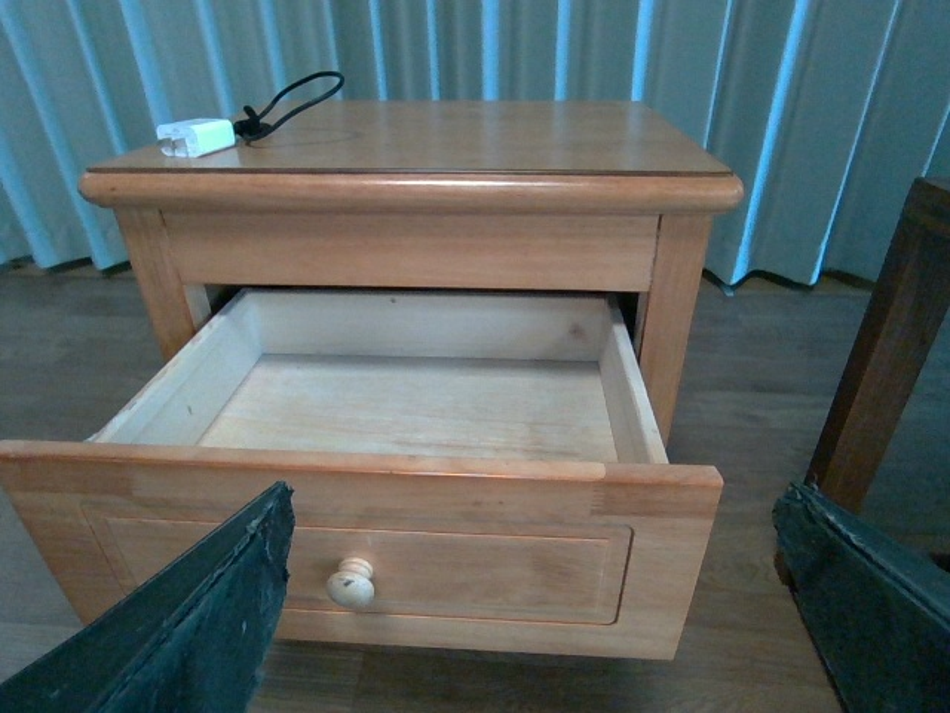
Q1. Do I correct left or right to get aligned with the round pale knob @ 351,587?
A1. Left

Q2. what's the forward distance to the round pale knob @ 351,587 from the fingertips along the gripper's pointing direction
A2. 5.1 inches

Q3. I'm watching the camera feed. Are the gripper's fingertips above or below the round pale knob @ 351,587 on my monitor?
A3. Above

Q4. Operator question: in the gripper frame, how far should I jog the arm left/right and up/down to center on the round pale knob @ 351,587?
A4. Left: 2.9 inches, then down: 7.2 inches

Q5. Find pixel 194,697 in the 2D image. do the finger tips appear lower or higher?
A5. Higher

